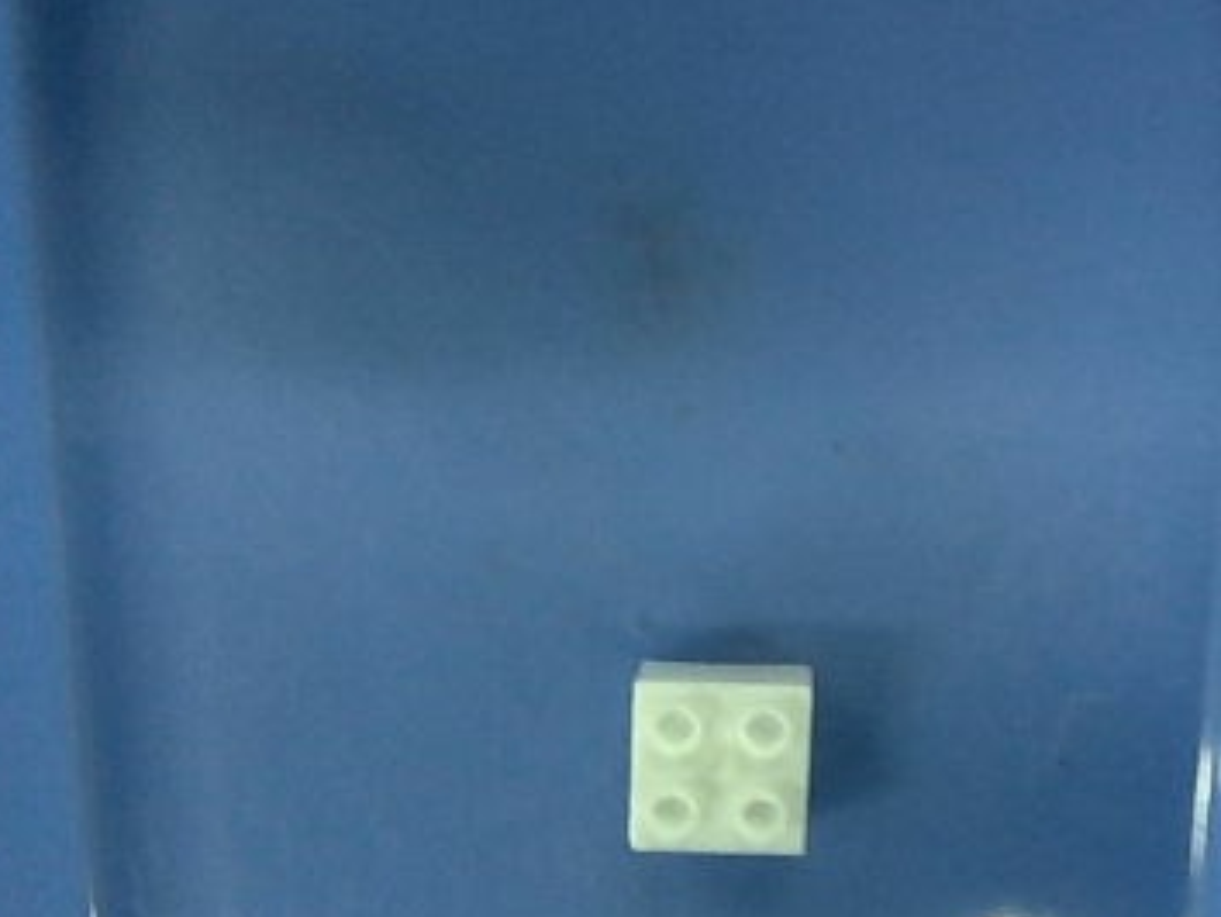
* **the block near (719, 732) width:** 3.2 cm.
